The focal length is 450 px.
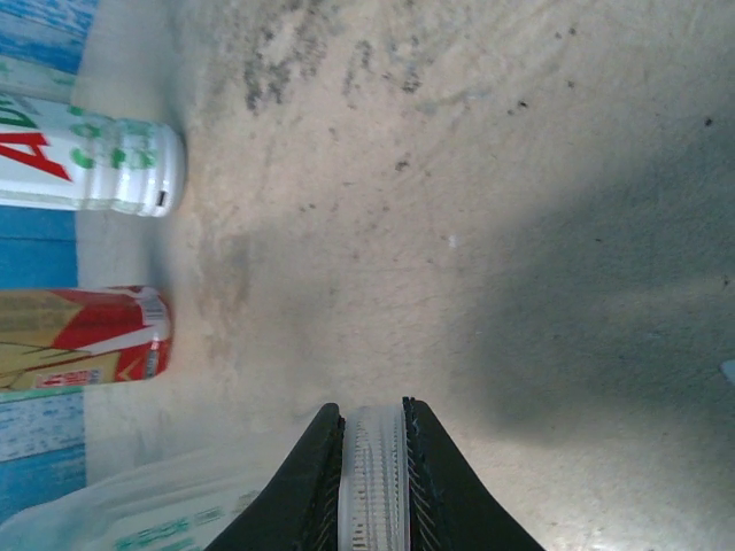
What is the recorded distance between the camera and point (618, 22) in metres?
0.099

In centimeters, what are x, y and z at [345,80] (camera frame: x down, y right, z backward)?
(-7.5, -0.9, -17.4)

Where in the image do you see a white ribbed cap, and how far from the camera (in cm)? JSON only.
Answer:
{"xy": [373, 488], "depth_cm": 8.2}

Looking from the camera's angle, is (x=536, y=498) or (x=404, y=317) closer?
(x=536, y=498)

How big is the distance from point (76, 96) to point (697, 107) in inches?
32.17

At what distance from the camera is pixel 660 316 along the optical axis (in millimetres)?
93

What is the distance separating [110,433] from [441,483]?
55.7 centimetres

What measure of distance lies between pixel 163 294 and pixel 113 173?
106mm

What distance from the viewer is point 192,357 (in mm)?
303

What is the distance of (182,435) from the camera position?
12.58 inches

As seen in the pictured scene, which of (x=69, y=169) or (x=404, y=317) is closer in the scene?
(x=404, y=317)

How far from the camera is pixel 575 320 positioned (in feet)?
0.351

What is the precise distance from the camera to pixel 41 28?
60.1 cm

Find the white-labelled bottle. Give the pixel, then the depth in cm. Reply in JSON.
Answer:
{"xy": [93, 172], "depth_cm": 27.2}

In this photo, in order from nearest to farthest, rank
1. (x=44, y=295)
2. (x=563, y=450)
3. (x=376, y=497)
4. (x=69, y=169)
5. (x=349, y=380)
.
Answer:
(x=376, y=497), (x=563, y=450), (x=349, y=380), (x=69, y=169), (x=44, y=295)

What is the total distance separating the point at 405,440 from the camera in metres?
0.090

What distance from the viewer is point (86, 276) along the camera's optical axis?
24.21 inches

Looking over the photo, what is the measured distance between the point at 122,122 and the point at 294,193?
0.165 metres

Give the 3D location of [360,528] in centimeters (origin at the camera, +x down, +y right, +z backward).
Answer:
(4.5, -0.1, -7.9)
